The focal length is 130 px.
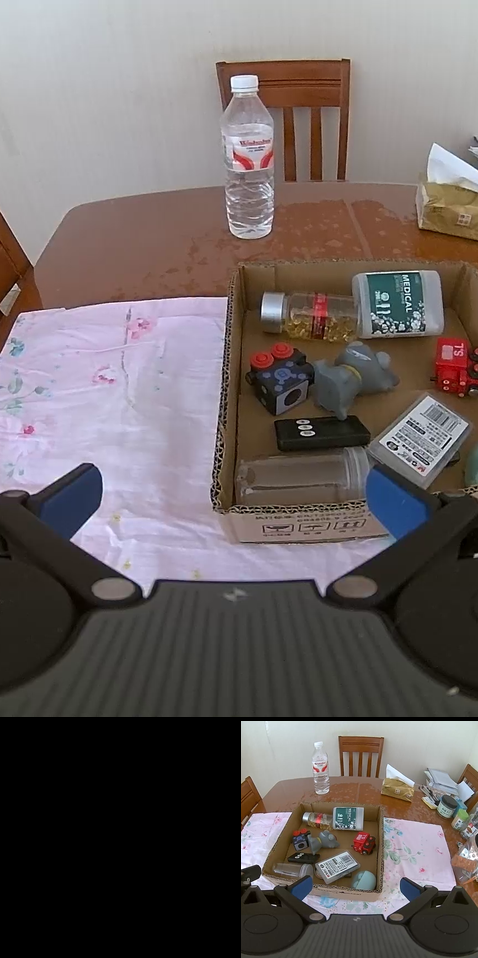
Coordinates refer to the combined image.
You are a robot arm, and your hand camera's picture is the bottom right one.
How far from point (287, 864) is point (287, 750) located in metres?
1.325

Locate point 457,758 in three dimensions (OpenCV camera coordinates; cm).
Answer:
(100.3, -84.9, 93.2)

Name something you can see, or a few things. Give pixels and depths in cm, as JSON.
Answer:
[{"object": "cardboard box", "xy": [343, 893], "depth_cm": 23.5}]

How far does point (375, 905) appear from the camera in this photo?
274 millimetres

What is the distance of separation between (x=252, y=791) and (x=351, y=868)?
0.627 metres

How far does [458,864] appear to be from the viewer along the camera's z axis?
0.318 meters

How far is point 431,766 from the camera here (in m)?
1.077

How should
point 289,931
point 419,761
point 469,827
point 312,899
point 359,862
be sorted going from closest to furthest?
point 289,931
point 312,899
point 359,862
point 469,827
point 419,761

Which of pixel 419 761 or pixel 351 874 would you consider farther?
pixel 419 761

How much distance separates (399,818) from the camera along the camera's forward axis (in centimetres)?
45.2

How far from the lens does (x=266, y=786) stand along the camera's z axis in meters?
1.311

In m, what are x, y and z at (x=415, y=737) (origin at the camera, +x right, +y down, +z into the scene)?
(0.502, -0.919, 0.883)

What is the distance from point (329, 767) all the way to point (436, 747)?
3.505 ft

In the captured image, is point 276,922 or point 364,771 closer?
point 276,922

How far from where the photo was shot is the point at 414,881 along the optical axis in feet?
1.018

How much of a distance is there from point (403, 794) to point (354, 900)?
427 millimetres

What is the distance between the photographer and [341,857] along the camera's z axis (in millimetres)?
308

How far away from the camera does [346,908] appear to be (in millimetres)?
267
